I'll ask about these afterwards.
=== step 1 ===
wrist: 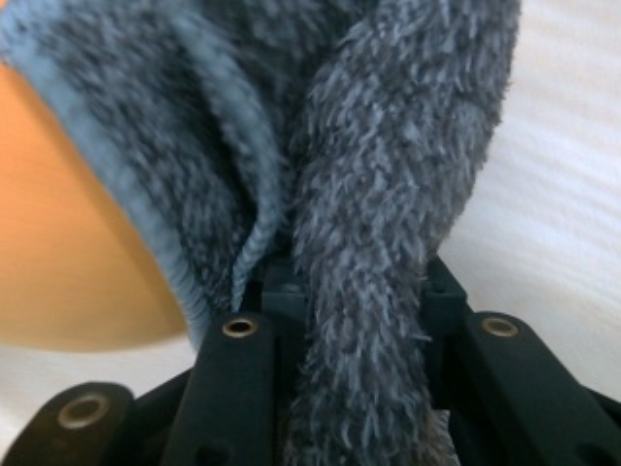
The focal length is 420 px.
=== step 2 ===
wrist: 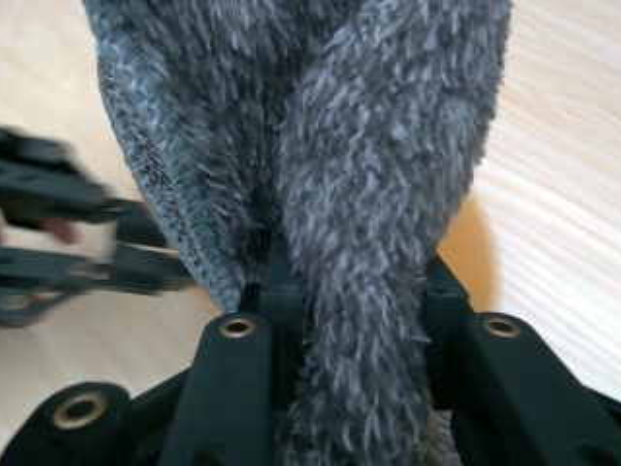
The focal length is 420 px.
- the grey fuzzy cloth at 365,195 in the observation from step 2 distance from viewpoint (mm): 75
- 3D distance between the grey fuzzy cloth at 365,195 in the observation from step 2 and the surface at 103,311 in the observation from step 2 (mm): 214
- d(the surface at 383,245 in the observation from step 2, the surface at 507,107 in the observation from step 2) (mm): 251
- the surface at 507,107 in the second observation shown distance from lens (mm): 278
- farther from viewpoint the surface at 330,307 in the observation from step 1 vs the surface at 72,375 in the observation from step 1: surface at 72,375 in the observation from step 1
